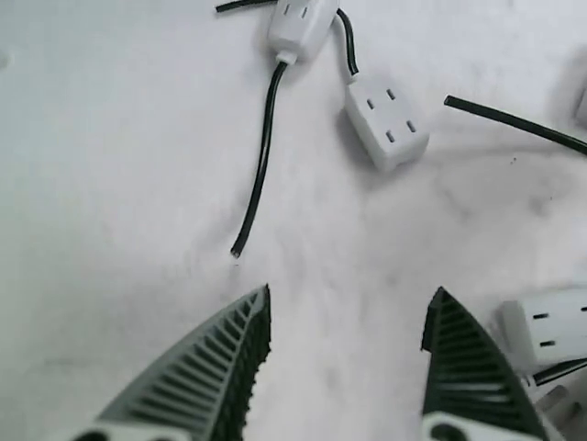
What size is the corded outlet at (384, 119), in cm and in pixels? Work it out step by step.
True span ≈ 5.3 cm
Opposite edges: (358, 77), (409, 160)
Apparent span = √((409 − 358)² + (160 − 77)²) = 97 px
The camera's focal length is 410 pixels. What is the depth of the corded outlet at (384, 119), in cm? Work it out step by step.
Distance from the camera = focal length × true span ÷ apparent span = 410 × 5.3 ÷ 97 = 22.4 cm
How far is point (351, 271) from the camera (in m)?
0.224
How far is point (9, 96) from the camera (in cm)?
28.1
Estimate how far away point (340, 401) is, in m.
0.213
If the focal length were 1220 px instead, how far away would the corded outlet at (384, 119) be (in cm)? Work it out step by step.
Distance from the camera = focal length × true span ÷ apparent span = 1220 × 5.3 ÷ 97 = 66.7 cm
